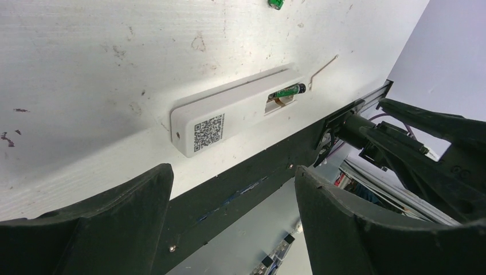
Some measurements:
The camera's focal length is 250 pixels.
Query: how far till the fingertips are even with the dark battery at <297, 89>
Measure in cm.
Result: 11.5 centimeters.
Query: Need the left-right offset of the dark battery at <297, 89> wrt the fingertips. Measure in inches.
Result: Right by 2.3 inches.
